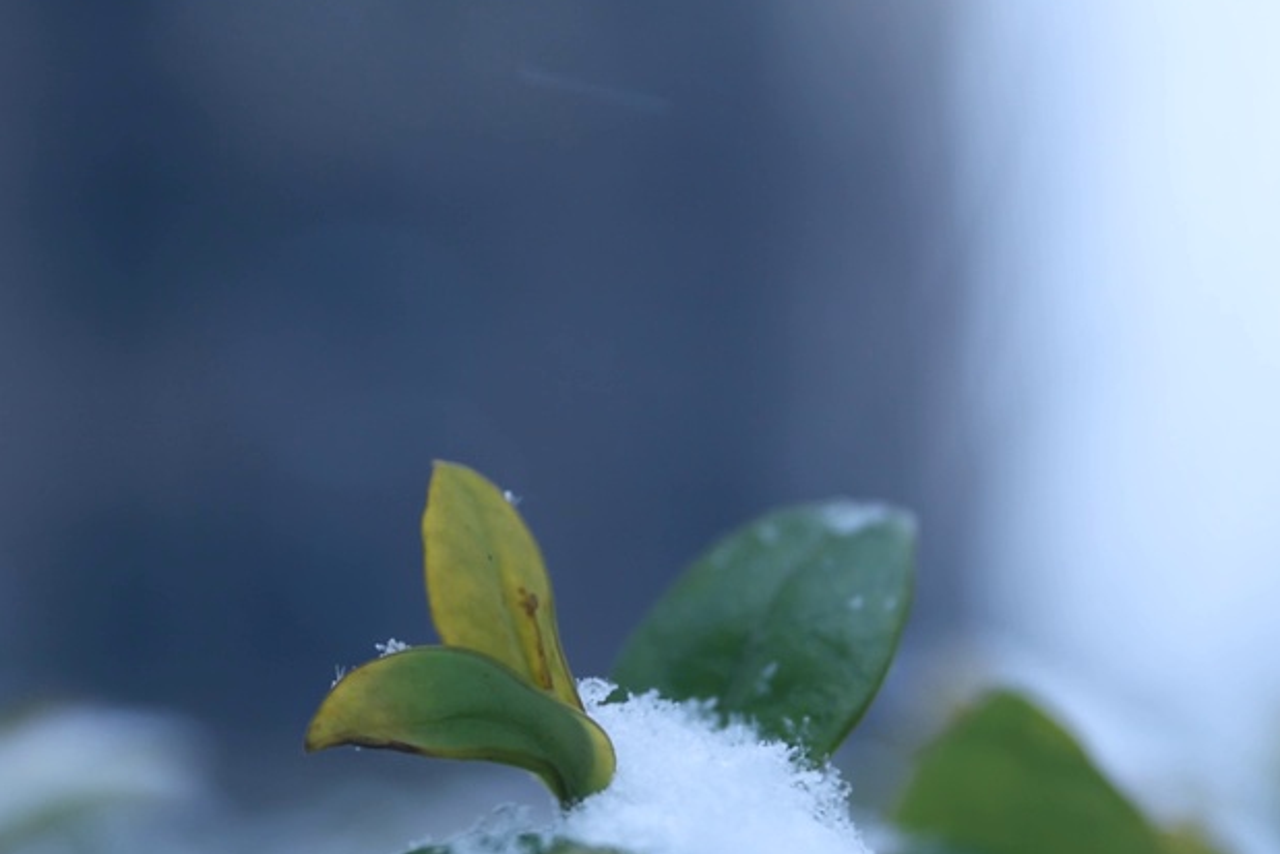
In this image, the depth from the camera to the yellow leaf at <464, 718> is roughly 7.2 in.
